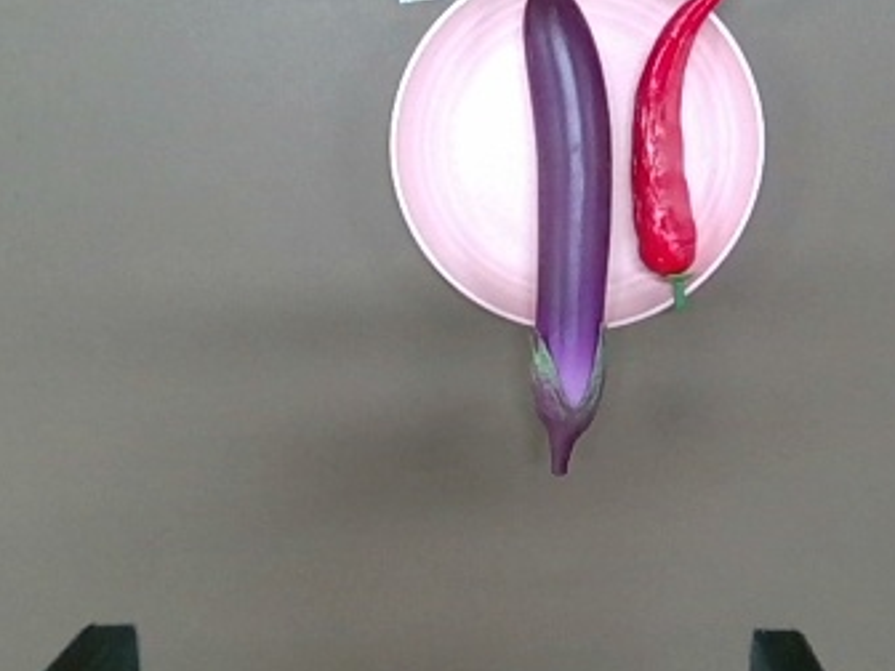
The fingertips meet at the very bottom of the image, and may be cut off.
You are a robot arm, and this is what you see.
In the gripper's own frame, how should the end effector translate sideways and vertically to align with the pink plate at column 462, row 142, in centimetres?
The in-plane displacement from the gripper axis to the pink plate at column 462, row 142 amounts to 1.9 cm to the left and 9.2 cm up.

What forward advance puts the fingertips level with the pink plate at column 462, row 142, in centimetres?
40.5 cm in the pointing direction.

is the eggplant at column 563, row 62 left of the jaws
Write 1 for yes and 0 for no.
0

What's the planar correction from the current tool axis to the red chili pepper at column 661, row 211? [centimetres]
Go 8.7 cm to the right and 5.5 cm up.

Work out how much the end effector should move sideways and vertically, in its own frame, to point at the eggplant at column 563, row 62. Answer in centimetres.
To line the gripper up with the eggplant at column 563, row 62 in its own frame, it should move 3.4 cm to the right and 13.1 cm up.

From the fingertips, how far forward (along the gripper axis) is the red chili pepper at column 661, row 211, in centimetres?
38.4 cm or so.

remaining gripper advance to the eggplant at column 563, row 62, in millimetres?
Estimated 367 mm.

